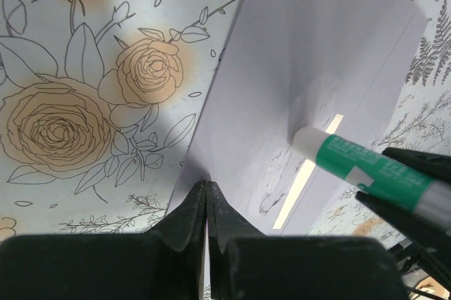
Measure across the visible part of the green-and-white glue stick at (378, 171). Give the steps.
True span: about 1.8 cm
Edge pixels: (369, 193), (386, 157)
Span in pixels = sqrt((386 - 369)^2 + (193 - 157)^2) = 40 px
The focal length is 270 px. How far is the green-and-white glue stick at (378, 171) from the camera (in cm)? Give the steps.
Depth = focal length * true span / span in pixels = 270 * 1.8 / 40 = 12.2 cm
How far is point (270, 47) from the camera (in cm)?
12.4
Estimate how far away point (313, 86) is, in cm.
14.9
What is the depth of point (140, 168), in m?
0.128
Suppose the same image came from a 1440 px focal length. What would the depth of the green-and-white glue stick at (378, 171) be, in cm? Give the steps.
Depth = focal length * true span / span in pixels = 1440 * 1.8 / 40 = 64.8 cm
